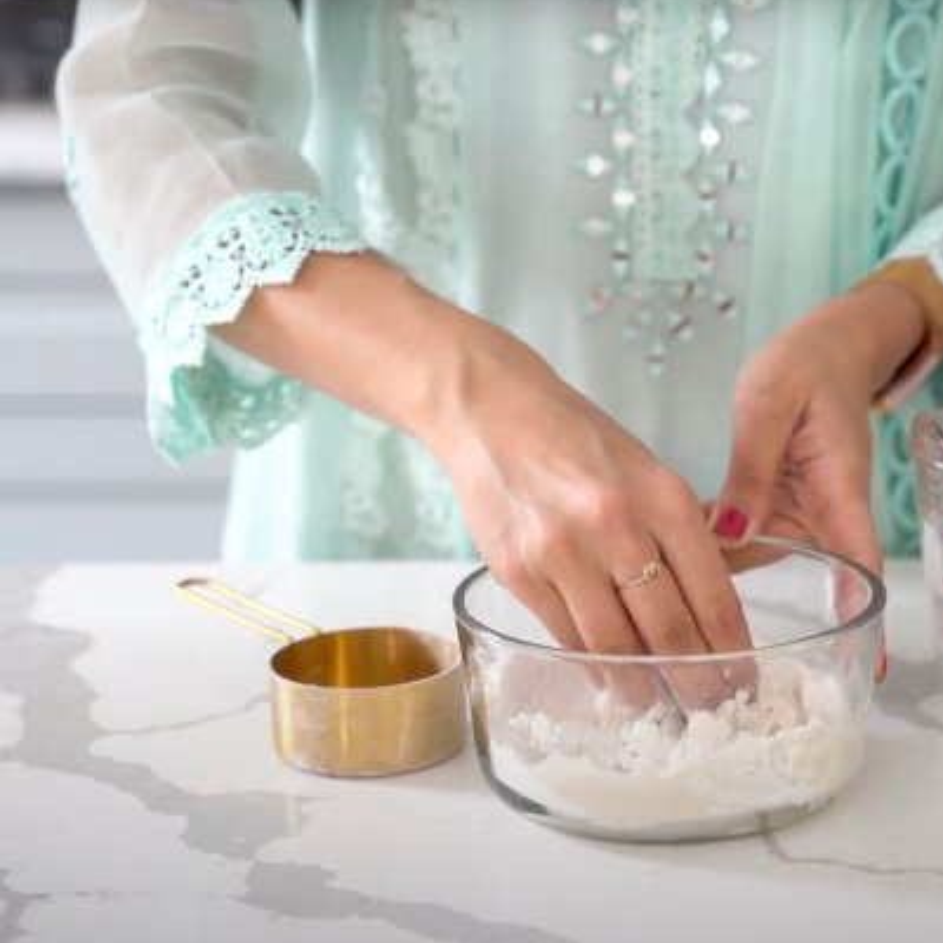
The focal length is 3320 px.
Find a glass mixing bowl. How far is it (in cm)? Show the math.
Location: (670, 736)
Edge pixels: (477, 736), (868, 680)
Span in pixels = sqrt((868 - 477)^2 + (736 - 680)^2) = 395 px
True span ≈ 13.4 cm
Depth = focal length * true span / span in pixels = 3320 * 13.4 / 395 = 112.6 cm
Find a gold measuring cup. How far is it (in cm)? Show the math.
Location: (352, 691)
Edge pixels: (177, 590), (463, 743)
Span in pixels = sqrt((463 - 177)^2 + (743 - 590)^2) = 324 px
True span ≈ 11.4 cm
Depth = focal length * true span / span in pixels = 3320 * 11.4 / 324 = 116.8 cm
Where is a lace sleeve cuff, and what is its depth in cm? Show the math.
Location: (218, 295)
Edge pixels: (173, 458), (279, 194)
Span in pixels = sqrt((279 - 173)^2 + (458 - 194)^2) = 284 px
True span ≈ 11.4 cm
Depth = focal length * true span / span in pixels = 3320 * 11.4 / 284 = 133.3 cm
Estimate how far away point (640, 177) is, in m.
1.498
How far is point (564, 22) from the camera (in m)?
1.483
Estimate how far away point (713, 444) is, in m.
1.544
